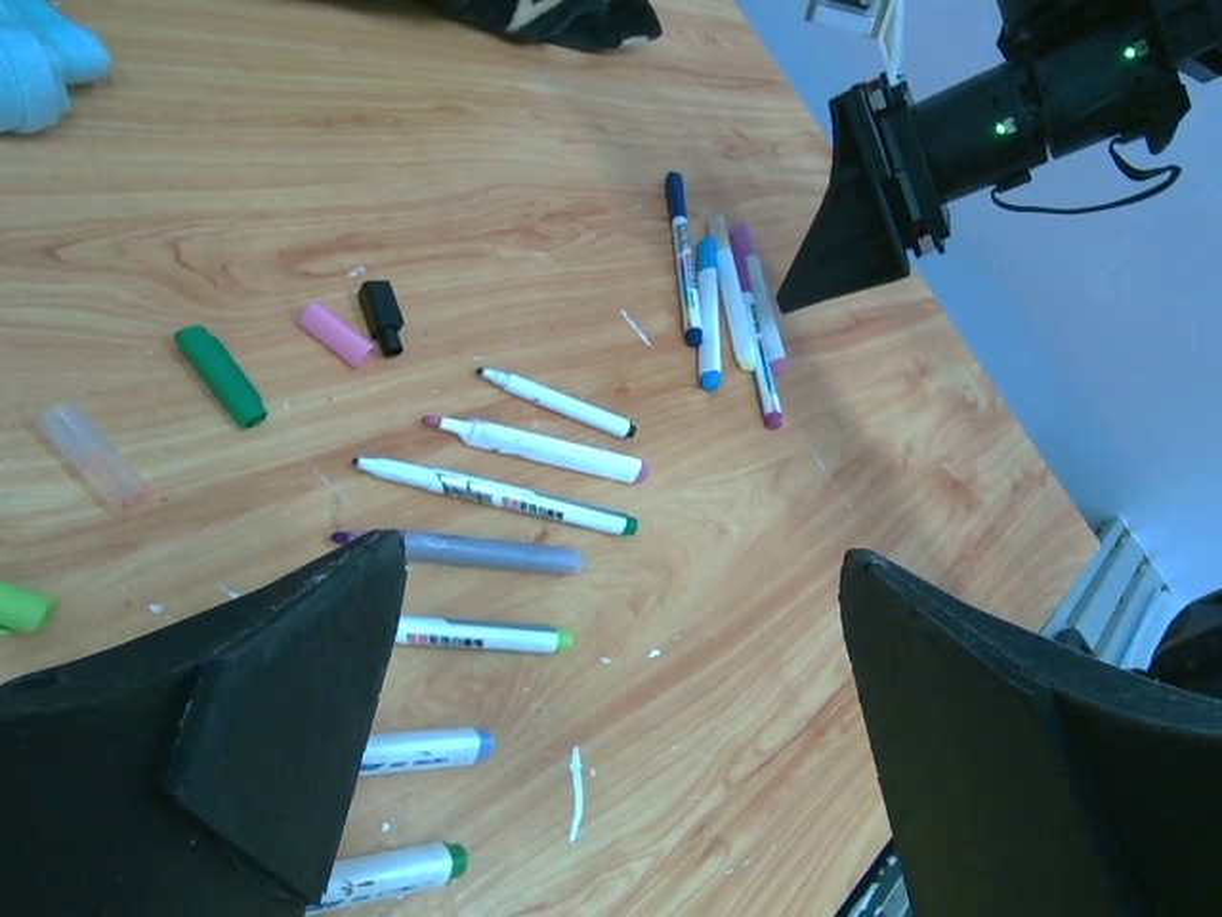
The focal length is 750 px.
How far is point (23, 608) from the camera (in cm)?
21.0
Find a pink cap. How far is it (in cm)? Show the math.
Pixel: (319, 323)
Endpoints: (303, 310), (366, 357)
Size in pixels = sqrt((366 - 303)**2 + (357 - 310)**2) = 79 px
Actual size ~ 3.1 cm
Distance = focal length * actual size / size in pixels = 750 * 3.1 / 79 = 29.4 cm
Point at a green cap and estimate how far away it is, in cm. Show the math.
Pixel: (201, 348)
Endpoints: (187, 329), (258, 421)
Size in pixels = sqrt((258 - 187)**2 + (421 - 329)**2) = 116 px
Actual size ~ 4.2 cm
Distance = focal length * actual size / size in pixels = 750 * 4.2 / 116 = 27.2 cm
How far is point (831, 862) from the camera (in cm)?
33.6
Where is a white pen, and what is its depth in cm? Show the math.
Pixel: (443, 482)
Endpoints: (354, 459), (637, 530)
Size in pixels = sqrt((637 - 354)**2 + (530 - 459)**2) = 292 px
Actual size ~ 13.0 cm
Distance = focal length * actual size / size in pixels = 750 * 13.0 / 292 = 33.4 cm
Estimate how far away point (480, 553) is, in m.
0.298
